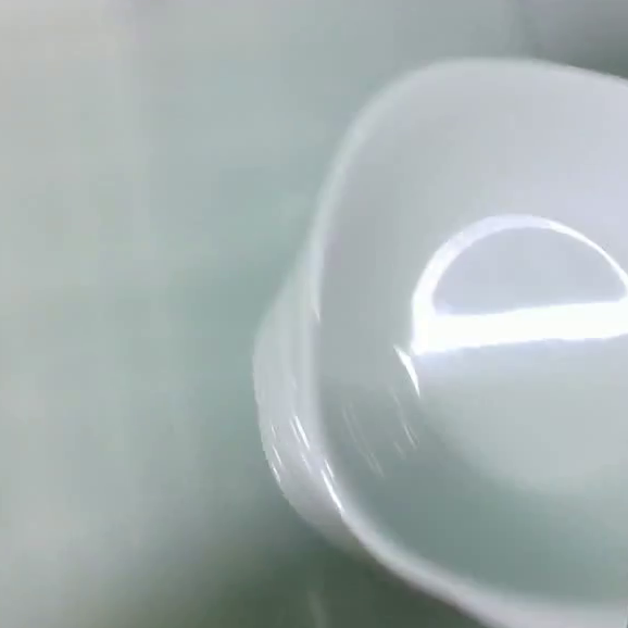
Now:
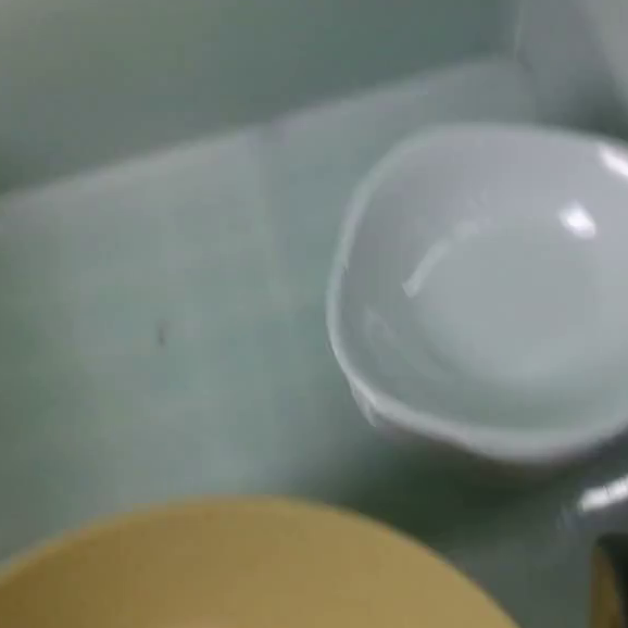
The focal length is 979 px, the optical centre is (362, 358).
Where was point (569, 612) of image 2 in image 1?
out of view
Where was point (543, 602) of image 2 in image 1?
out of view
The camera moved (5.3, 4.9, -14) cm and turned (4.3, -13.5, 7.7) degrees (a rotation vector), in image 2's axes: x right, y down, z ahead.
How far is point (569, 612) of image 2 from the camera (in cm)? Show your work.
Match in image 1: out of view, so can't triangulate
Estimated depth ≈ 42.3 cm
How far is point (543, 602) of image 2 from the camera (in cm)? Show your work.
Match in image 1: out of view, so can't triangulate
Estimated depth ≈ 42.5 cm
